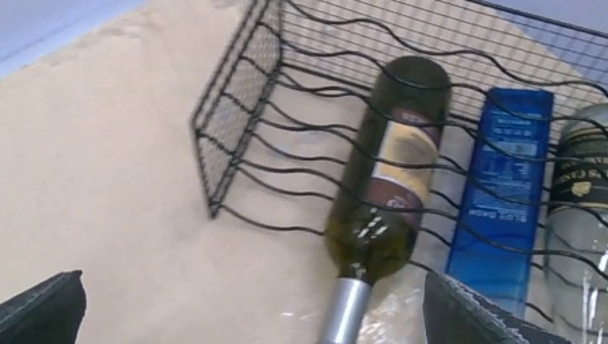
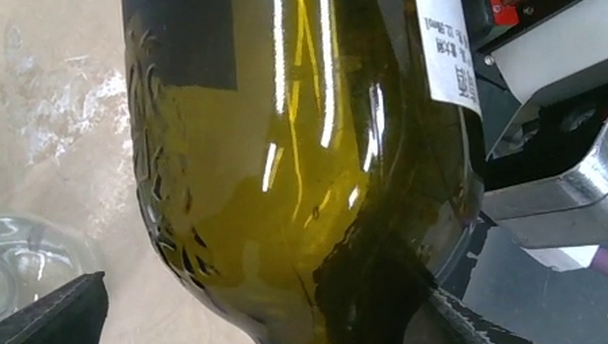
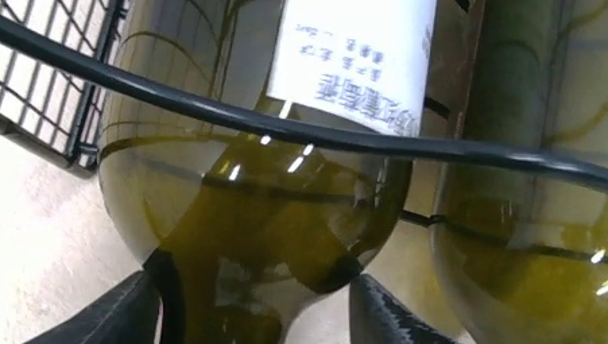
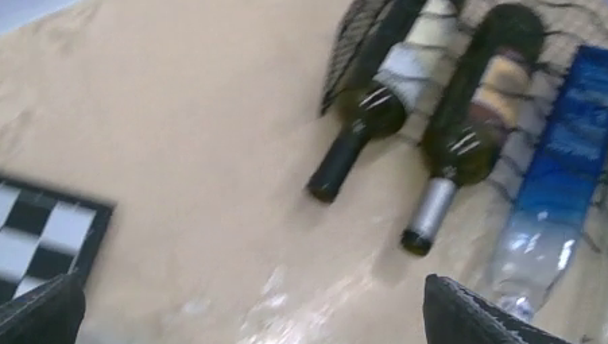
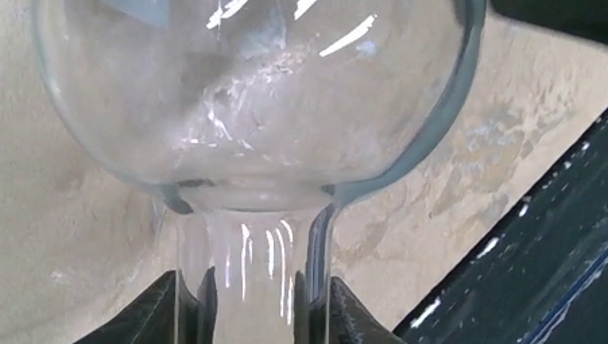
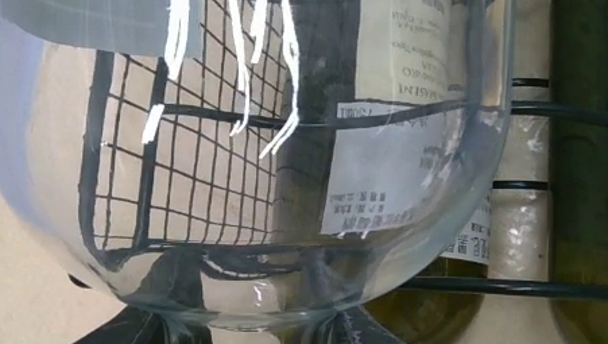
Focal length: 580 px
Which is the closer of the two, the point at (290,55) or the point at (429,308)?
The point at (290,55) is in front.
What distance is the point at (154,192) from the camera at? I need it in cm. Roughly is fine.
It's about 10 centimetres away.
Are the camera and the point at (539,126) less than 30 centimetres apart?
yep
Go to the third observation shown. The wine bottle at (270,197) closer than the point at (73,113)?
yep
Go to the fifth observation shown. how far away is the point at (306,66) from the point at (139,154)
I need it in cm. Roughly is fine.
About 4 centimetres.
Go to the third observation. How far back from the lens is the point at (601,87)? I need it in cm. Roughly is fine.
Roughly 13 centimetres.
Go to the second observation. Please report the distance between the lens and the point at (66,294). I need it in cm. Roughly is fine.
The point at (66,294) sits about 12 centimetres away.
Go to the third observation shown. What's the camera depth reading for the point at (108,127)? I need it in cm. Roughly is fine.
Around 12 centimetres.
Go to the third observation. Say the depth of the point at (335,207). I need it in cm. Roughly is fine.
About 11 centimetres.
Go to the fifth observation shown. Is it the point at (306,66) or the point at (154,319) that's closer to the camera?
It looks like the point at (154,319) is nearer.
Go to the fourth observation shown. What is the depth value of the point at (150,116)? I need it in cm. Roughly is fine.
Close to 58 centimetres.
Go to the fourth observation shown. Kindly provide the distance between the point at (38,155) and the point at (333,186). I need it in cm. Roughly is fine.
Around 29 centimetres, point to point.
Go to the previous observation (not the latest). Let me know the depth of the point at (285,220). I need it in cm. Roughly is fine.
Depth: 14 centimetres.
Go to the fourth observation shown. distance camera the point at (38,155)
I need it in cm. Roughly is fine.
The camera is 55 centimetres from the point at (38,155).
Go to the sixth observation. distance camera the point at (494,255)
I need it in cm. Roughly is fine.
I'd estimate 19 centimetres.
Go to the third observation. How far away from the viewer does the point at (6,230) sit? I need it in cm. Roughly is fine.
Around 18 centimetres.
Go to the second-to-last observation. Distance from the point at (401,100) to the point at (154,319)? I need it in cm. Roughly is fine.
It comes to 8 centimetres.
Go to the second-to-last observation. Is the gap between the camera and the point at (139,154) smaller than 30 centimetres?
yep
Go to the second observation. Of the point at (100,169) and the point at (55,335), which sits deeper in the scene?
I think the point at (100,169).
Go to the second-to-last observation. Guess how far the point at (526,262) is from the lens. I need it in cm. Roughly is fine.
I'd estimate 29 centimetres.
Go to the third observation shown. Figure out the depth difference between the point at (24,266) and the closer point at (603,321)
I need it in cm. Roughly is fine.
It's 5 centimetres farther away.
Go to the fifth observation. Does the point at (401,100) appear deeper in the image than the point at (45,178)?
nope
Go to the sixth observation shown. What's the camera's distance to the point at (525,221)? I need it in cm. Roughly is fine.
That's 18 centimetres.
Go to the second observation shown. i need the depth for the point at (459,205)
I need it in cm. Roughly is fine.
12 centimetres, roughly.
